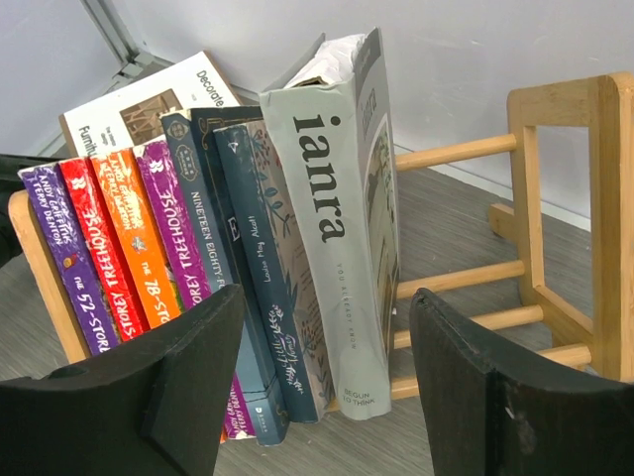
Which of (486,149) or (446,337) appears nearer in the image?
(446,337)

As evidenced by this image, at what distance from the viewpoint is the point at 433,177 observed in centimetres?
50.5

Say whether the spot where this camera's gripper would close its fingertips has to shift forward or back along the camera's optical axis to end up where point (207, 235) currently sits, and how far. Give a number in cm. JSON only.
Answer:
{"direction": "forward", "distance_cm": 8.8}

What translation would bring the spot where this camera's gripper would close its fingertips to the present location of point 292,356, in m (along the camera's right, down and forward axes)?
(-0.018, 0.055, 0.121)

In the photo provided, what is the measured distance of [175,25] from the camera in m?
0.623

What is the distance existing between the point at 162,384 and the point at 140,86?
23.84 inches

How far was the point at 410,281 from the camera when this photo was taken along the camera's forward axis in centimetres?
40.4

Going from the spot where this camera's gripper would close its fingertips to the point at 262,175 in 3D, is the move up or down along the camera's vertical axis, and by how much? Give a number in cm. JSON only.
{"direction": "up", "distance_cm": 5.6}

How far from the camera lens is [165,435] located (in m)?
0.083

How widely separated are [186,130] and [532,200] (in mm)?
288

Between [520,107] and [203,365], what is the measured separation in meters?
0.332

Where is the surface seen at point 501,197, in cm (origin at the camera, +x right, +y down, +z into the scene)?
(20.9, -4.5, 47.7)

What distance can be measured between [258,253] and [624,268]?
8.61 inches

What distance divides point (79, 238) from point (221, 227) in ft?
0.274

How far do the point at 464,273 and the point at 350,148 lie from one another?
0.249m

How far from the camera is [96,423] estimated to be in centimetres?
6.0

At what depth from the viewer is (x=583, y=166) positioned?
0.417 m

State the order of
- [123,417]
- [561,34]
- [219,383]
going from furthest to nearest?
1. [561,34]
2. [219,383]
3. [123,417]

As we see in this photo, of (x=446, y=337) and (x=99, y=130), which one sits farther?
(x=99, y=130)

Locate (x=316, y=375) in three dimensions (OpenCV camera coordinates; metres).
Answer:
(0.000, 0.091, 0.282)

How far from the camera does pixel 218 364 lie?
120 mm

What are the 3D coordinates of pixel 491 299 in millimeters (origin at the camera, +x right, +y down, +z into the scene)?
(175, 62, 420)

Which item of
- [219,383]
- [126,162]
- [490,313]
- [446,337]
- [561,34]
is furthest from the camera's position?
[490,313]

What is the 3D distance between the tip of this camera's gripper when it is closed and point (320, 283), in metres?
0.084

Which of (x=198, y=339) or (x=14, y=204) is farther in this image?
(x=14, y=204)

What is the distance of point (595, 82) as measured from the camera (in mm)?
240

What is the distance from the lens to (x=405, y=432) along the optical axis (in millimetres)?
375
